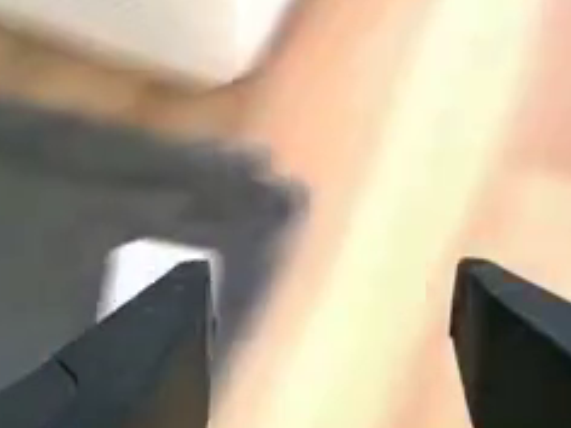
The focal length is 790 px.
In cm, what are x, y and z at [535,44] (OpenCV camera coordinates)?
(11.2, -7.7, 35.5)

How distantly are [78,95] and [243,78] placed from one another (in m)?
0.082

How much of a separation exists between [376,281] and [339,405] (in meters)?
0.050

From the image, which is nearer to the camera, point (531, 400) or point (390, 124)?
point (531, 400)

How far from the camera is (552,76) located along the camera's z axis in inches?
13.64

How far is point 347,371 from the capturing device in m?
0.301

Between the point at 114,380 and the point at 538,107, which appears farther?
the point at 538,107

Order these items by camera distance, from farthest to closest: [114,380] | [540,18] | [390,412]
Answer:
[540,18] > [390,412] > [114,380]

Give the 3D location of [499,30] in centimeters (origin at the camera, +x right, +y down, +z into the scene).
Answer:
(9.8, -8.5, 36.1)

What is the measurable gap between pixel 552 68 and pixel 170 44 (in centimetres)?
16.8

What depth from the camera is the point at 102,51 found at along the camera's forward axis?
0.370 meters

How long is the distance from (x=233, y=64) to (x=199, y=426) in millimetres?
267

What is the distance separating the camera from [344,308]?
31.2 centimetres

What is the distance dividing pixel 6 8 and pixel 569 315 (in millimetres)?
344

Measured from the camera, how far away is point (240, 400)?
30.1 centimetres

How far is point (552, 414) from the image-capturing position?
0.079 metres

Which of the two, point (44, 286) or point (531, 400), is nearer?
point (531, 400)

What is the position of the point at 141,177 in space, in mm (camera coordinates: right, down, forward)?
(-59, -15, 319)

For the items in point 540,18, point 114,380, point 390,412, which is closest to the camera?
point 114,380

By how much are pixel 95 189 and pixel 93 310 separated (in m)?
0.053

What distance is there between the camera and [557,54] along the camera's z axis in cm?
35.1

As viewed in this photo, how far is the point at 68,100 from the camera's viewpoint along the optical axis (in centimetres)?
37.7

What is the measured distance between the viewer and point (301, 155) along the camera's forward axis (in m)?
0.345
